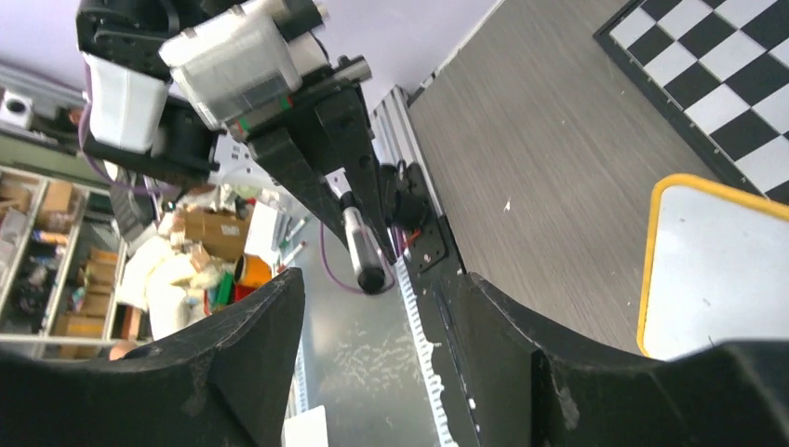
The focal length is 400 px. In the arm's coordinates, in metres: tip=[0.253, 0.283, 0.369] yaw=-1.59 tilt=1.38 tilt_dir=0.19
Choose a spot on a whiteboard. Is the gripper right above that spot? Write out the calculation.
Whiteboard: pixel (715, 278)
Spot straight below the gripper: (672, 351)
Gap right in the image ≈ 0.067 m
Gap up in the image ≈ 0.027 m
Image right, in the arm's axes = (cos(yaw), sin(yaw)) = (cos(-1.59), sin(-1.59)) = (-0.019, -1.000)
Image up, in the arm's axes = (-sin(yaw), cos(yaw)) = (1.000, -0.019)
Move = gap right * image right + gap up * image up = 0.067 * (-0.019, -1.000) + 0.027 * (1.000, -0.019) = (0.026, -0.068) m
Target = tip + move = (0.253, 0.283) + (0.026, -0.068) = (0.279, 0.215) m
Length of the move = sqrt(0.026^2 + (-0.068)^2) = 0.073 m
Lined up (within 0.02 m)? 0.073 >= 0.02, so no
